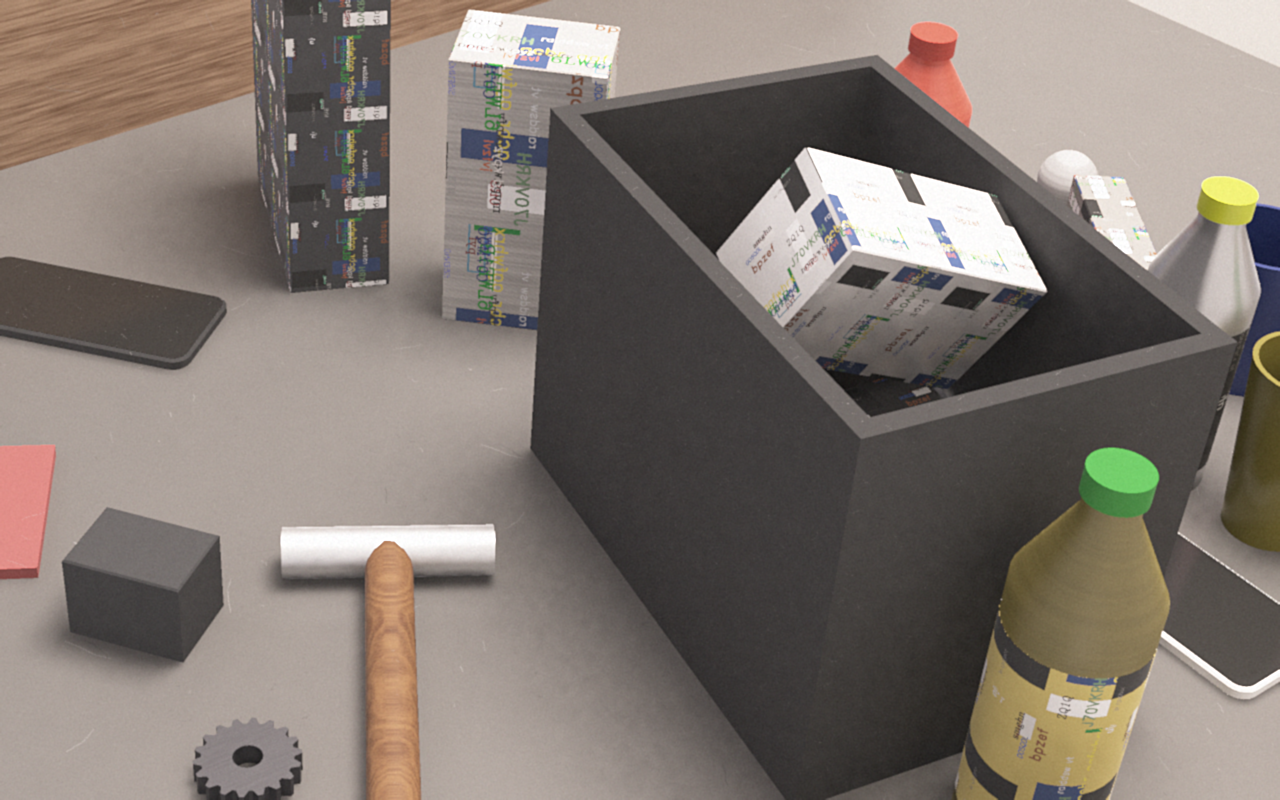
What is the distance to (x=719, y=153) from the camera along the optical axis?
1062 mm

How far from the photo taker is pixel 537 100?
3.741 ft

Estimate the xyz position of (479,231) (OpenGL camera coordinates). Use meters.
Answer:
(-0.098, 0.103, -1.195)

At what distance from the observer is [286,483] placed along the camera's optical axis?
109.2 cm

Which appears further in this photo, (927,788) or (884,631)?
(927,788)

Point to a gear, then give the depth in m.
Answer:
(248, 748), 0.917 m

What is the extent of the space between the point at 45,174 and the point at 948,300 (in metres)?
0.690

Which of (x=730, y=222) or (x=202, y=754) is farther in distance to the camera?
(x=730, y=222)

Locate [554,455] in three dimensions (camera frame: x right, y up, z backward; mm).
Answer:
(-48, -31, -1104)

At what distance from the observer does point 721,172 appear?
3.510 feet

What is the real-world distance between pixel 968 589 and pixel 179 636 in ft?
1.253

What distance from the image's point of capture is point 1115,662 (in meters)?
0.827

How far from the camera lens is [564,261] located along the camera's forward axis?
1.033 m

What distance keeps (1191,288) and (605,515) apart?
343mm

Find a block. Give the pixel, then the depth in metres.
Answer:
(143, 584), 0.948 metres

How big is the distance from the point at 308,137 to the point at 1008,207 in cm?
43.6

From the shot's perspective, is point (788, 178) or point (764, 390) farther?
point (788, 178)

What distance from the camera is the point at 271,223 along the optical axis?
4.287 ft

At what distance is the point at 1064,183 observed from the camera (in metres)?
1.384
